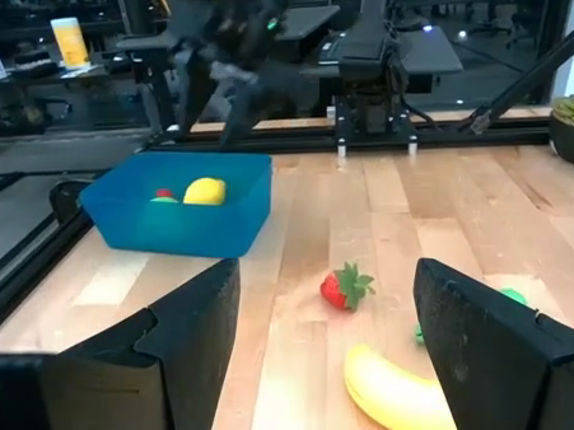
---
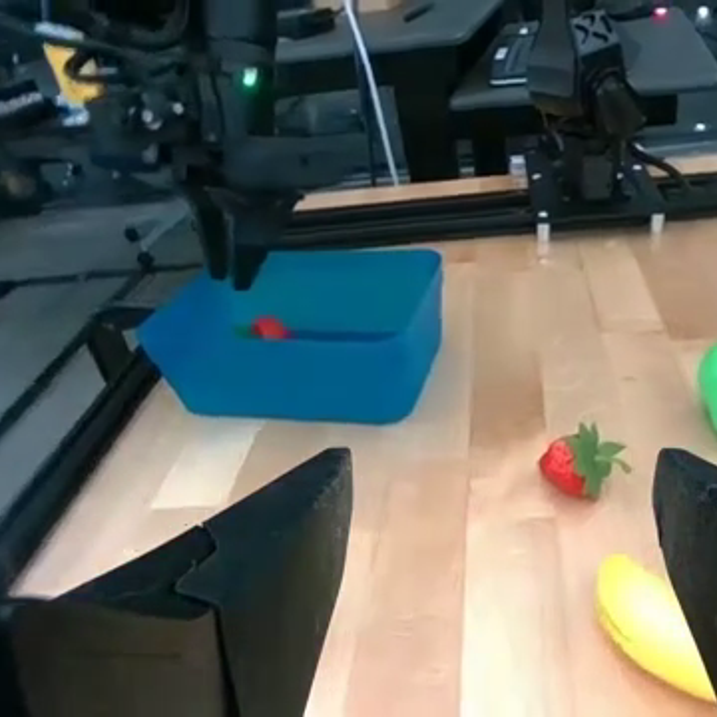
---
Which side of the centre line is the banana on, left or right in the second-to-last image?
right
